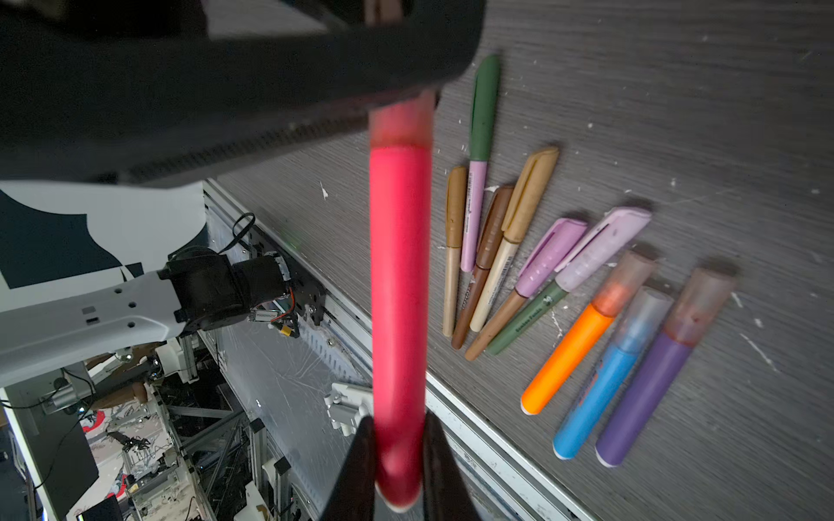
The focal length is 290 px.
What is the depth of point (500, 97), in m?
0.19
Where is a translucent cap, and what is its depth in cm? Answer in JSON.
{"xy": [708, 290], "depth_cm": 14.4}
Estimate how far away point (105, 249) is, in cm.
52.9
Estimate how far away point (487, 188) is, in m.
0.21
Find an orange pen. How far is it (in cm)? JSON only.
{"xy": [635, 266], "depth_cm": 15.9}
